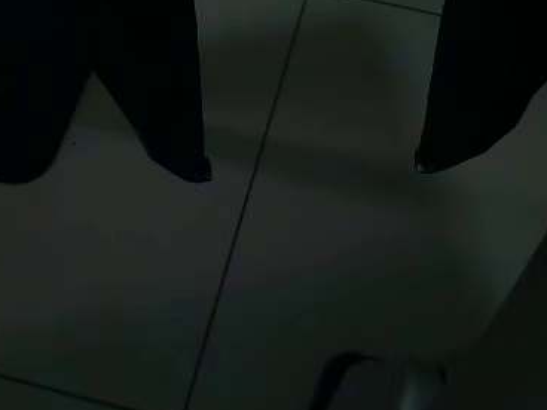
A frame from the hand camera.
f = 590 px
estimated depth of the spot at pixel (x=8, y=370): 21 inches
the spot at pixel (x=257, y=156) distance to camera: 25 inches
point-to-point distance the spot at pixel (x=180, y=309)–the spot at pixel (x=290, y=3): 15 inches
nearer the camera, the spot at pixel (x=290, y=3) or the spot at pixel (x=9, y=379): the spot at pixel (x=9, y=379)
